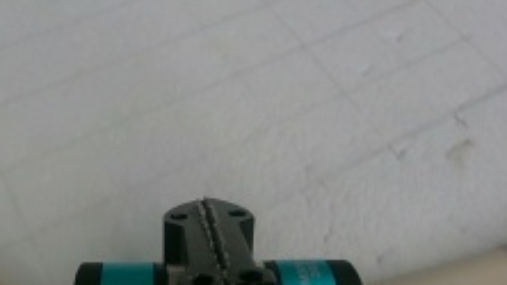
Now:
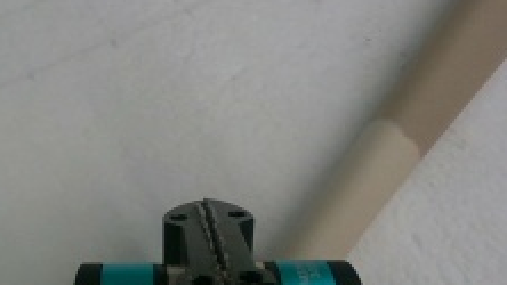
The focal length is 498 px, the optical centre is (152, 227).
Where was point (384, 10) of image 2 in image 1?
out of view
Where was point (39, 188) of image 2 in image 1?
out of view
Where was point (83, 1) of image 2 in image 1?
[209, 173]
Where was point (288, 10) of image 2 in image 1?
[430, 178]
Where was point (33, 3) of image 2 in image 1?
[156, 177]
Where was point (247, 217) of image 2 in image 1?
on the gripper
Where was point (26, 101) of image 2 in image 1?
out of view
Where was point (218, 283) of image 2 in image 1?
on the gripper
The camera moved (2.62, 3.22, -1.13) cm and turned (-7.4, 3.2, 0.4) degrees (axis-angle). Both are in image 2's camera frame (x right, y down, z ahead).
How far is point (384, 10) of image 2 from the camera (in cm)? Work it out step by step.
Same point in image 1: out of view, so can't triangulate
Depth by eye ~ 14.5 cm
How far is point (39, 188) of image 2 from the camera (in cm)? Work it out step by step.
Same point in image 1: out of view, so can't triangulate
Depth by eye ~ 11.8 cm
